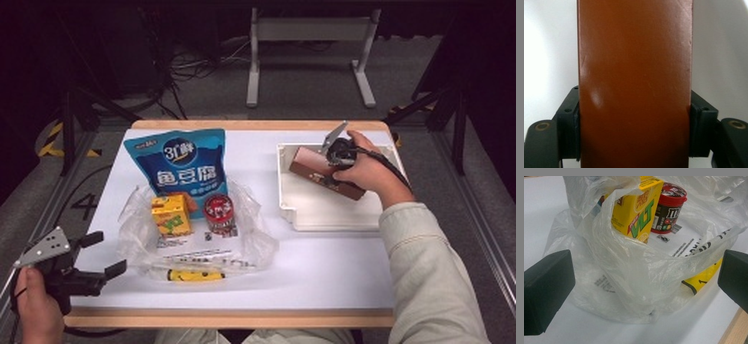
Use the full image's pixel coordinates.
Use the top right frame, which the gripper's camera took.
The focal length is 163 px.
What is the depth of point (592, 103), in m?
0.071
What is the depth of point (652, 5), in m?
0.066
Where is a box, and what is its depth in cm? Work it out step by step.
Position in the image: (635, 80)
Opposite edges: (579, 84), (690, 84)
Size in the image = 690 − 579 = 111 px
Actual size ≈ 4.8 cm
Distance from the camera = focal length × actual size ÷ size in the image = 163 × 4.8 ÷ 111 = 7.0 cm
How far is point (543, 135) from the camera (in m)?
0.061
